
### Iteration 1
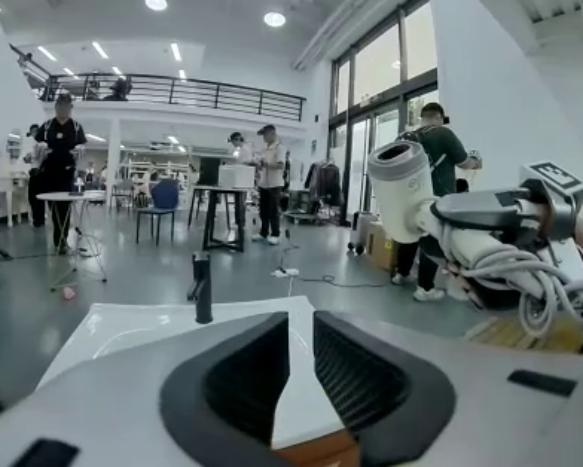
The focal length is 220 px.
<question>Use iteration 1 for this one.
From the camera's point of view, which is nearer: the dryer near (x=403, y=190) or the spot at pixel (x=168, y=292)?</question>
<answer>The dryer near (x=403, y=190).</answer>

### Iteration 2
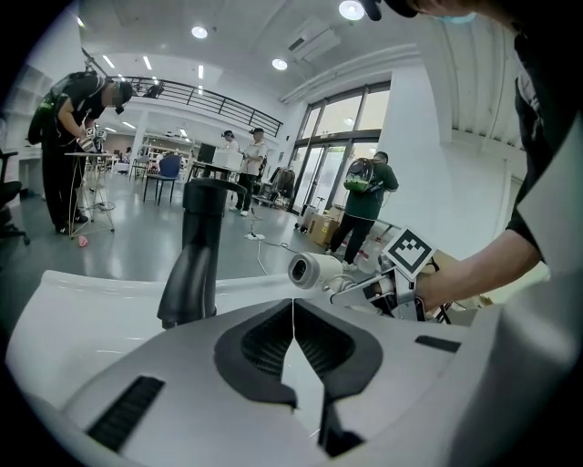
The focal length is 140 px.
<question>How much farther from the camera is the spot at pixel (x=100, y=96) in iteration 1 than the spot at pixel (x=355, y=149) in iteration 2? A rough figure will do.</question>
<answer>1.4 m.</answer>
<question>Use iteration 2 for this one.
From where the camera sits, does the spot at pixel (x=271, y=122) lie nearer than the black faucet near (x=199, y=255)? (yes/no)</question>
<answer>No.</answer>
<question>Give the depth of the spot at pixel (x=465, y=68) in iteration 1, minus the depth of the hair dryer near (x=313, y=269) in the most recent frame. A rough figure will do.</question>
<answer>1.5 m.</answer>
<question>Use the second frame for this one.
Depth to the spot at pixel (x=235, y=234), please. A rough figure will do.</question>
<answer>~1.6 m.</answer>
